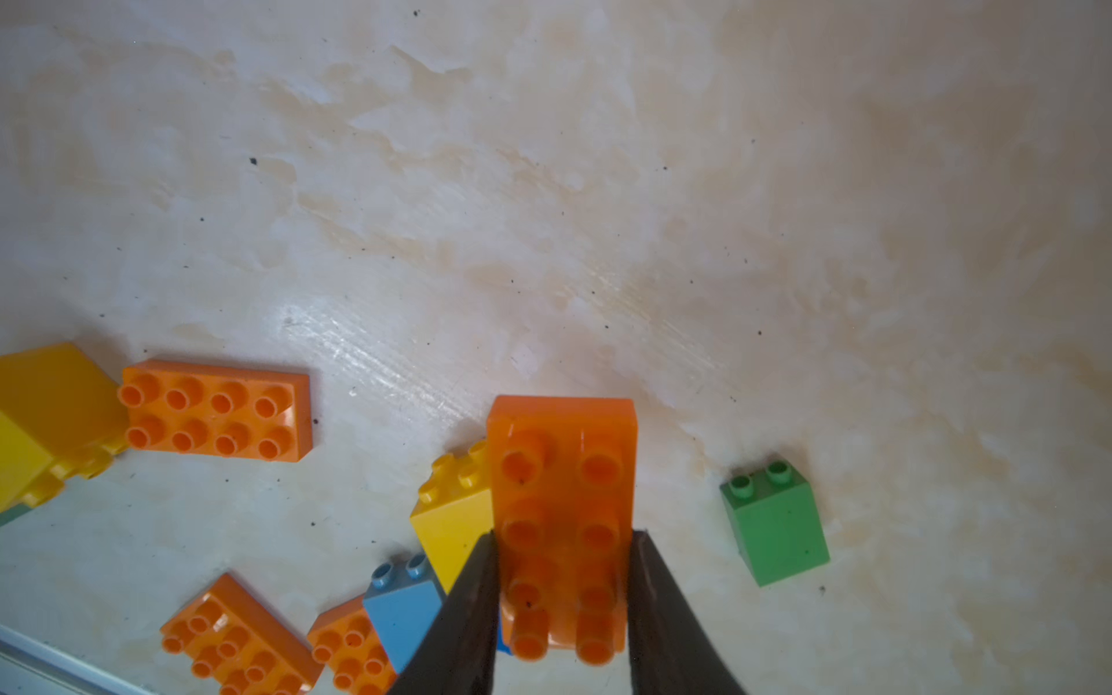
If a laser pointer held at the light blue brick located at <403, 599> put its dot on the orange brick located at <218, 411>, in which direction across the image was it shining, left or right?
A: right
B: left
B
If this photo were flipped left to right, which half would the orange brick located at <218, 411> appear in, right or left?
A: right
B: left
A
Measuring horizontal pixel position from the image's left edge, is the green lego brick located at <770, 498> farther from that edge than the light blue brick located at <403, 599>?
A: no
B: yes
B
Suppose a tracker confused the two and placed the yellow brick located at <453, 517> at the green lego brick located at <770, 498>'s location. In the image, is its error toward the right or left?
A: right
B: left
A
